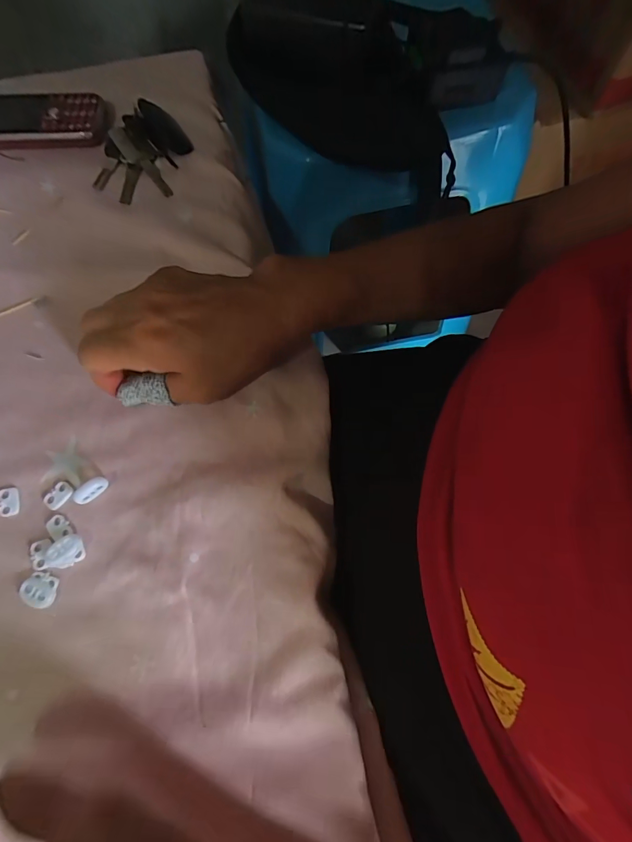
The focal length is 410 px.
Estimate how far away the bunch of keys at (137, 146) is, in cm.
35.4
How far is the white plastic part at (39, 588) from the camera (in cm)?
25.0
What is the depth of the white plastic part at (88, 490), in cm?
26.7
